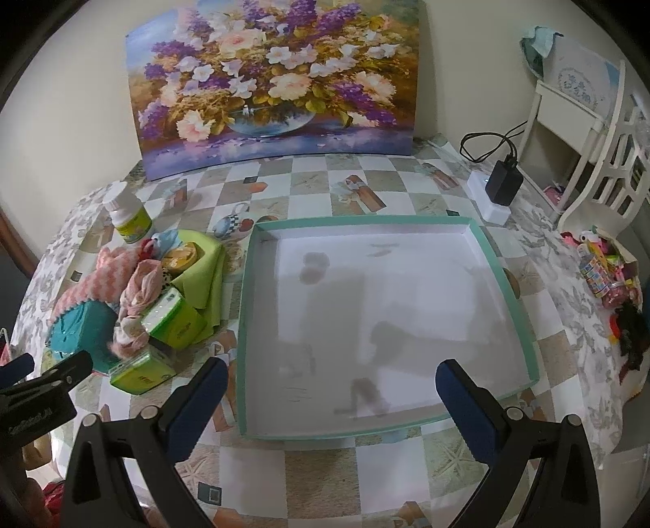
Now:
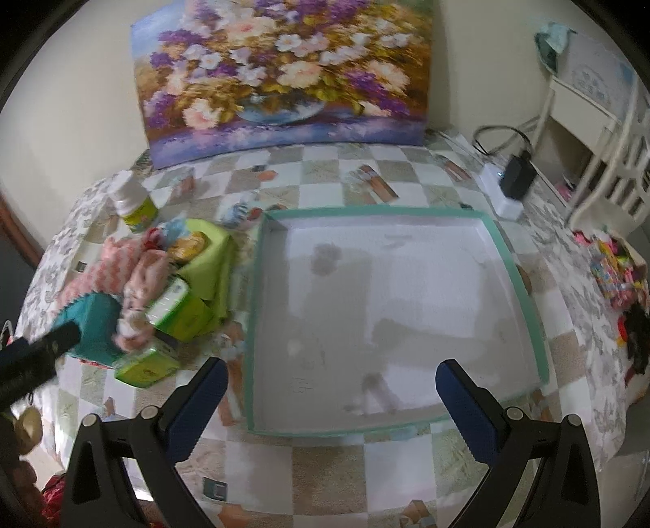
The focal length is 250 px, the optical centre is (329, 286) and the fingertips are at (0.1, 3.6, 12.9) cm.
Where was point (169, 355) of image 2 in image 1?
[163, 362]
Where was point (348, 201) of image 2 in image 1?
[336, 211]
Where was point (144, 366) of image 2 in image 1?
[139, 373]
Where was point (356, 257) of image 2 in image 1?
[345, 265]
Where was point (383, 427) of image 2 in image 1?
[374, 430]
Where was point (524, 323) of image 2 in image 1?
[513, 325]
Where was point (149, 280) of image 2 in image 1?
[143, 289]
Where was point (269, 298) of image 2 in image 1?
[260, 306]
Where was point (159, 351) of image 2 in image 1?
[154, 358]
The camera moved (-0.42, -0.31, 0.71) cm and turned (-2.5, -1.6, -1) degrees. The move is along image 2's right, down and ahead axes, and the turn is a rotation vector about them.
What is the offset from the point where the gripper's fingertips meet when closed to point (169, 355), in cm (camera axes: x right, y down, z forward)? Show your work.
Same point in image 1: (163, 362)
Lens distortion: too large to triangulate
Depth ≈ 20.3 cm
Right of the camera ≈ -15.8 cm
Down from the camera ≈ 6.9 cm
From the fingertips = (right, down, depth) − fingertips = (-15.8, 6.9, 20.3) − (0.1, 3.6, 12.9) = (-15.9, 3.3, 7.4) cm
Is that point where the fingertips would close? no
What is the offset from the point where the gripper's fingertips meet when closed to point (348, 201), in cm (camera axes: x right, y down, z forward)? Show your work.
Same point in image 1: (336, 211)
Lens distortion: small
Corrected for the turn = (336, 211) rotated by (2.5, 1.6, 1) degrees = (345, 199)
Shift in x = 345 − 348 = -3 px, too small to triangulate
Depth ≈ 33.2 cm
Right of the camera ≈ 2.6 cm
Down from the camera ≈ -11.7 cm
From the fingertips = (right, down, depth) − fingertips = (2.6, -11.7, 33.2) − (0.1, 3.6, 12.9) = (2.5, -15.3, 20.3) cm
Is that point where the fingertips would close? no
